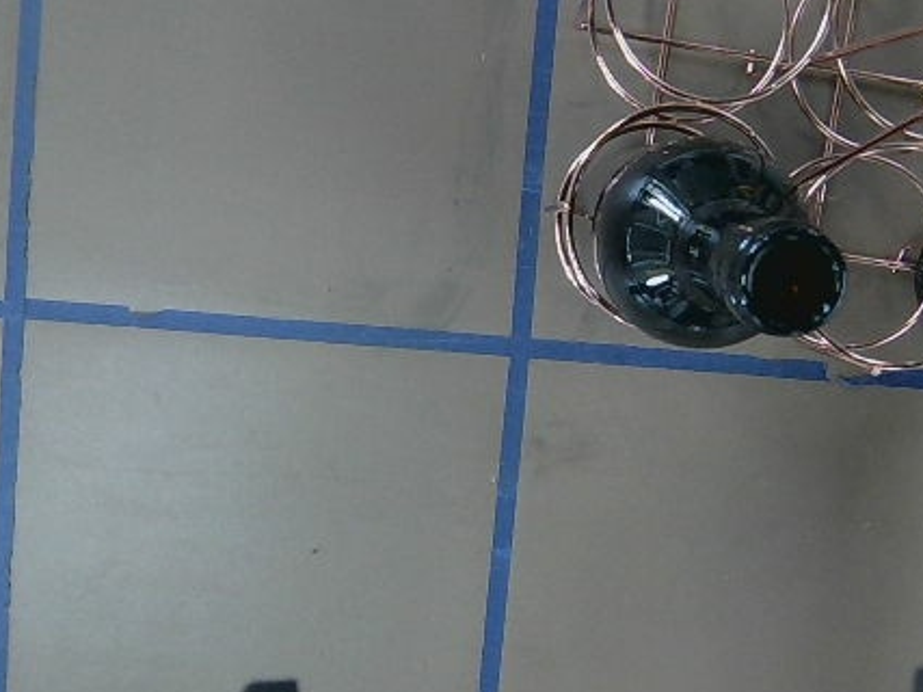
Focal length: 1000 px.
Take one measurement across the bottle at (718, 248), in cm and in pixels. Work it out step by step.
Physical span ~ 6.9 cm
Edge pixels: (700, 138), (734, 343)
Span in pixels = sqrt((734 - 700)**2 + (343 - 138)**2) = 208 px
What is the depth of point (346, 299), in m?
0.48
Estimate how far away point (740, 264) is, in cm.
23.7
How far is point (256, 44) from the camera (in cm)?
46.9
